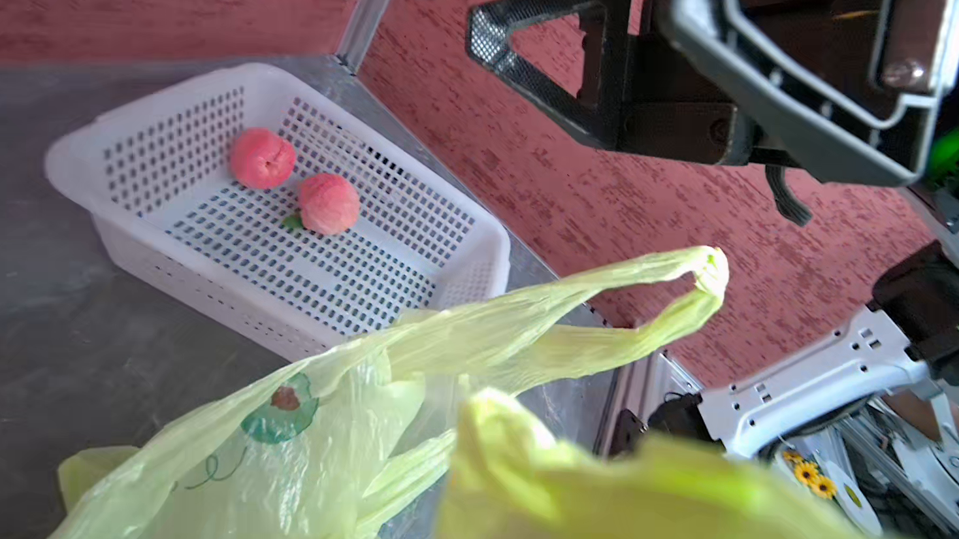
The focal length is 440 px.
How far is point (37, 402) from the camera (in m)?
0.29
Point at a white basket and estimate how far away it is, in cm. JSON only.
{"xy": [73, 153], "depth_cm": 30.5}
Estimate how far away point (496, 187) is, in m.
0.85
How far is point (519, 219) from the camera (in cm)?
84.9
